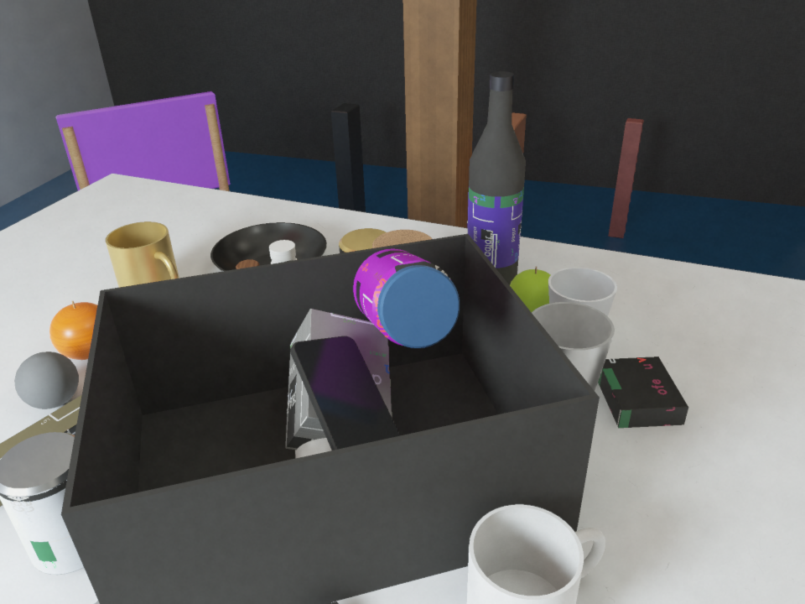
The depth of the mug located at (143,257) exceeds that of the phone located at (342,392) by 31 cm.
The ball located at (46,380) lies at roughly 77 cm from the camera.
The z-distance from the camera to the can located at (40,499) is 56 cm.
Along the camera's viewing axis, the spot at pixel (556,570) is 58 cm out.
